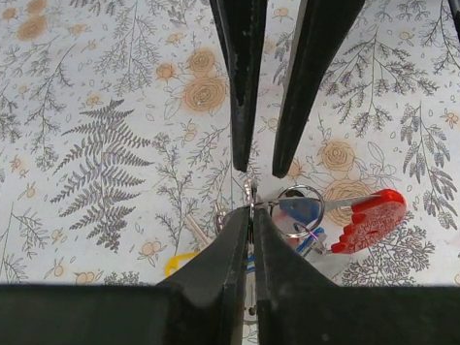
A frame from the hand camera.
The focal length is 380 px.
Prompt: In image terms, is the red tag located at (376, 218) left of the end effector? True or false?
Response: False.

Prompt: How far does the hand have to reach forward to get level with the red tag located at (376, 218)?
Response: About 1.4 centimetres, forward only.

